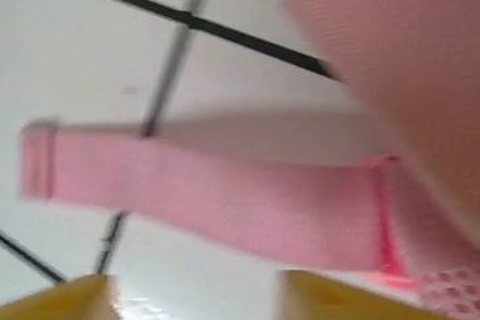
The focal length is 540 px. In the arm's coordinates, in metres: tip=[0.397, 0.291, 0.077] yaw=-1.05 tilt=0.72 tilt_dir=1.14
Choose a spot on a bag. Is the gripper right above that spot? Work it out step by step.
Bag: pixel (468, 30)
Where the gripper would land: (294, 246)
Gap right in the picture ≈ 0.047 m
Gap up in the picture ≈ 0.054 m
Picture right, in the arm's axes = (cos(yaw), sin(yaw)) = (cos(-1.05), sin(-1.05)) = (0.498, -0.867)
Picture up, in the arm's axes = (-sin(yaw), cos(yaw)) = (0.867, 0.498)
Move = gap right × picture right + gap up × picture up = 0.047 × (0.498, -0.867) + 0.054 × (0.867, 0.498) = (0.070, -0.014) m
Goal = tip + move = (0.397, 0.291) + (0.070, -0.014) = (0.467, 0.277) m
Length of the move = √(0.070² + (-0.014)²) = 0.071 m
Lined up (within 0.02 m)? 0.071 ≥ 0.02, so no
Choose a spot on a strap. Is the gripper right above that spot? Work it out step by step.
Strap: pixel (209, 194)
Where the gripper would land: (294, 246)
Gap right in the picture ≈ -0.026 m
Gap up in the picture ≈ 0.014 m
Picture right, in the arm's axes = (cos(yaw), sin(yaw)) = (cos(-1.05), sin(-1.05)) = (0.498, -0.867)
Picture up, in the arm's axes = (-sin(yaw), cos(yaw)) = (0.867, 0.498)
Move = gap right × picture right + gap up × picture up = -0.026 × (0.498, -0.867) + 0.014 × (0.867, 0.498) = (-0.001, 0.030) m
Goal = tip + move = (0.397, 0.291) + (-0.001, 0.030) = (0.396, 0.321) m
Length of the move = √((-0.001)² + 0.030²) = 0.030 m
Lined up (within 0.02 m)? 0.030 ≥ 0.02, so no
